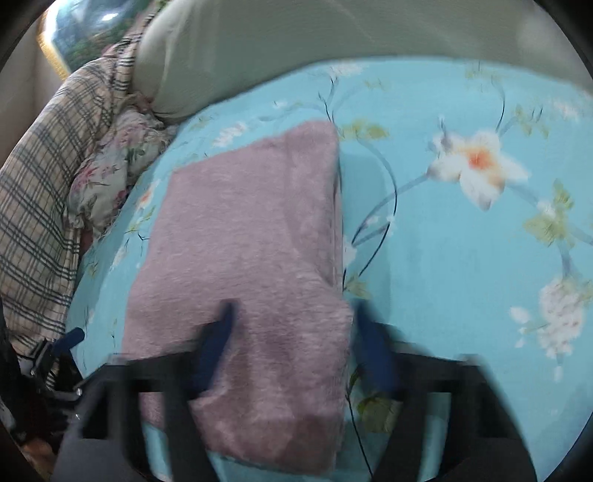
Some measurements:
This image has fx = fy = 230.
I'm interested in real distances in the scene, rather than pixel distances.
[request] I'm wondering how far point [128, 228] is from point [205, 280]. Tell me briefly.
[reply] Close to 355 mm.
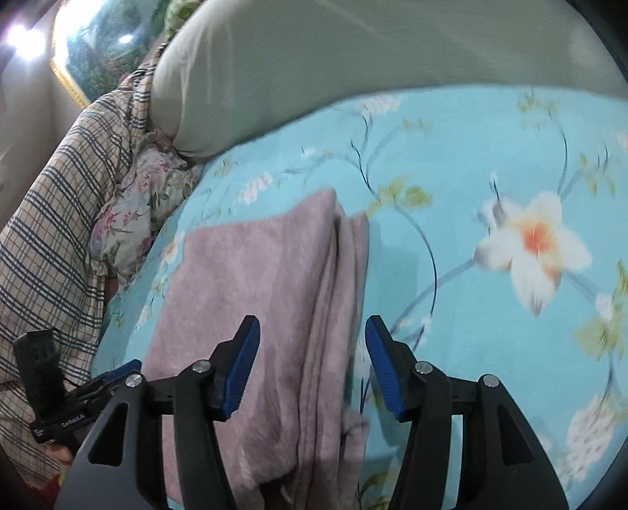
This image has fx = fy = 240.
[request] I'm wondering how far point [212, 162] is from point [263, 83]. Tell me briefly.
[reply] Close to 265 mm.
